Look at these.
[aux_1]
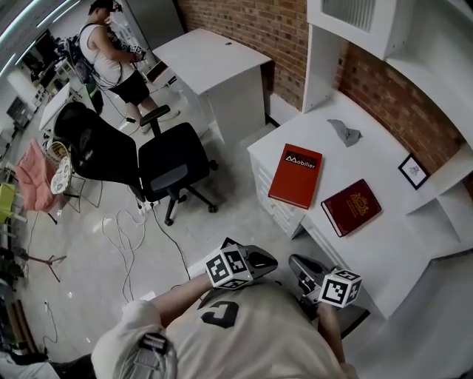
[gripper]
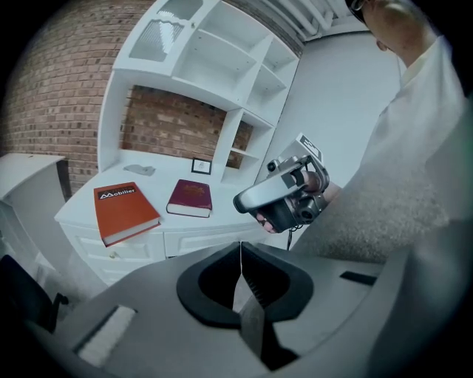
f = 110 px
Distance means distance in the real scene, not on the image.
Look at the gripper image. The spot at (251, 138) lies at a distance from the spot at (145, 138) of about 0.84 m.
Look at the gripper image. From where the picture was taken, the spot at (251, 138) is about 0.93 m away.
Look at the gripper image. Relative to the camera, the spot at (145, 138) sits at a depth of 0.63 m.
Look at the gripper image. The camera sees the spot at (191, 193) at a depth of 0.44 m.
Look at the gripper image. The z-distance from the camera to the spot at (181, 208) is 0.36 m.
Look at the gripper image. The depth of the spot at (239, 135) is 0.95 m.
